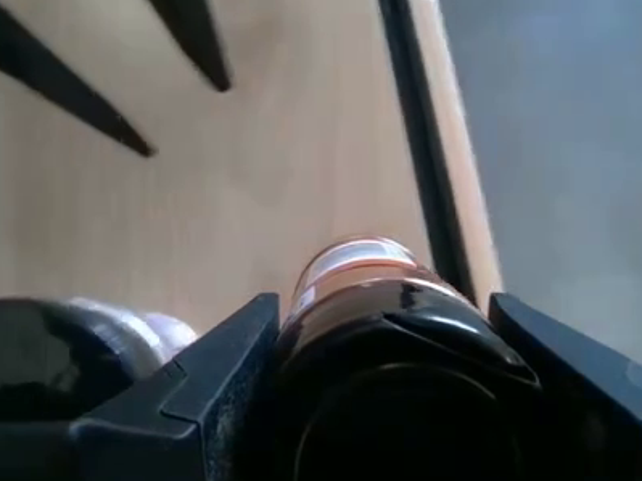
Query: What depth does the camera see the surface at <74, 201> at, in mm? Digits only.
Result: 196
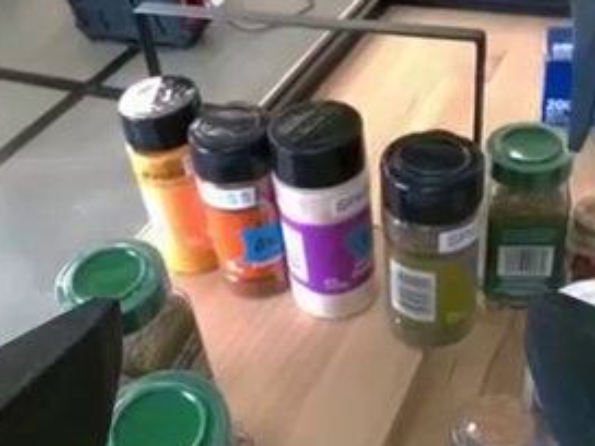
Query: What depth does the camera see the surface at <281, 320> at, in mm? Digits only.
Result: 387
